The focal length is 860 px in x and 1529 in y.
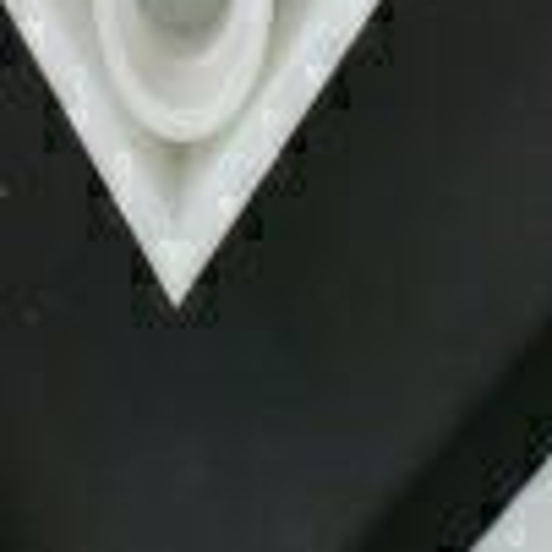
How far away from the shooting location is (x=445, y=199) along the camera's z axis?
205 mm

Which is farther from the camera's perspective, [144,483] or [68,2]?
[144,483]

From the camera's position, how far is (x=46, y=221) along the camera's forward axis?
0.197m

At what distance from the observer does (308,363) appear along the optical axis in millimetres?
211

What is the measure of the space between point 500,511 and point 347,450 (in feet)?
0.131

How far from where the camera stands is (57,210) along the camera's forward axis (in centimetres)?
19.7

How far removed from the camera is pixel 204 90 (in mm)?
185

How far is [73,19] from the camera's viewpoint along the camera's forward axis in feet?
0.591

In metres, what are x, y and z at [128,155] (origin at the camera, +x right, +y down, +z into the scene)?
(-0.031, -0.014, 0.182)

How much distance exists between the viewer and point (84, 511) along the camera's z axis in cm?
21.3

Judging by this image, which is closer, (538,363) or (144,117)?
(144,117)

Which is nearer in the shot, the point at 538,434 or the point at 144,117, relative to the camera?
the point at 144,117

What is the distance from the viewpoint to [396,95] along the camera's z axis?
0.199 meters

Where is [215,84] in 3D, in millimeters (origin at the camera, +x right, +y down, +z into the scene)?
(-13, -23, 185)

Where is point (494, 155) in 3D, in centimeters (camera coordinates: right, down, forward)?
(5.1, -1.6, 20.4)

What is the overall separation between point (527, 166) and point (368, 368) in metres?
0.046

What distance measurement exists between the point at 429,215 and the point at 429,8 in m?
0.028

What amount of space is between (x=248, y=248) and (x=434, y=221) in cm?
4.4

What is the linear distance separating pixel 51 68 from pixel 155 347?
0.161ft

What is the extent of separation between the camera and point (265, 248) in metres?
0.204

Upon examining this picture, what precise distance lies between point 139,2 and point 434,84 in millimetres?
68
